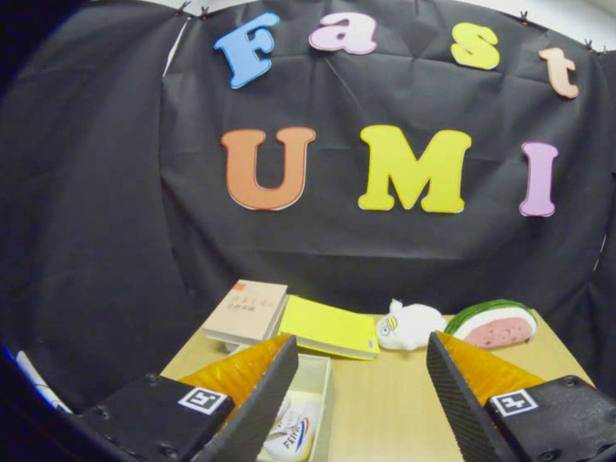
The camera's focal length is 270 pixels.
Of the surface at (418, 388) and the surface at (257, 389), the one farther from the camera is the surface at (418, 388).
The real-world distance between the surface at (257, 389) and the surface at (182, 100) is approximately 1064 millimetres.
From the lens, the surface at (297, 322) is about 579 millimetres away.
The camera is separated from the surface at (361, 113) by 694 millimetres.
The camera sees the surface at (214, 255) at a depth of 925 millimetres.
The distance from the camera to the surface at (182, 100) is 804 millimetres.
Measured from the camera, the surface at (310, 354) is 570 millimetres away.
